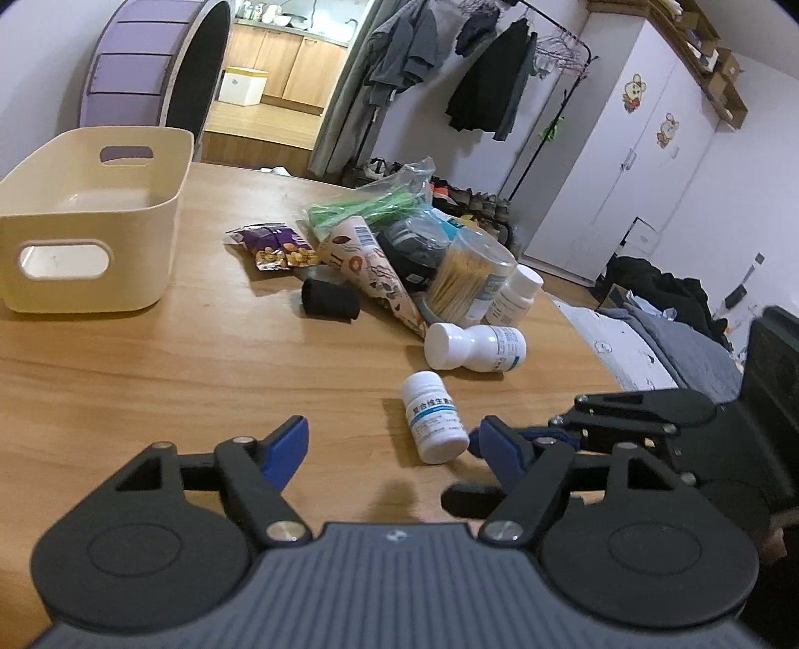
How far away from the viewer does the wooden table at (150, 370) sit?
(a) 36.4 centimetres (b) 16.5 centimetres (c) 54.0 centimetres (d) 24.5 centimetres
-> (b) 16.5 centimetres
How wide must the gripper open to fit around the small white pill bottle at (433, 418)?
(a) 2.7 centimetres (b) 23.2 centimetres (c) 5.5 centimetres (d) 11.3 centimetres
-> (a) 2.7 centimetres
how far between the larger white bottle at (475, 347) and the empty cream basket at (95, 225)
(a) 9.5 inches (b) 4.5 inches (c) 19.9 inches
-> (a) 9.5 inches
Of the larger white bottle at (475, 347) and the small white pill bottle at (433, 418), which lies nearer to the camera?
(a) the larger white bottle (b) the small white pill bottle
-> (b) the small white pill bottle
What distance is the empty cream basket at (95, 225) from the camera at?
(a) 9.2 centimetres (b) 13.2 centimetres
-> (b) 13.2 centimetres
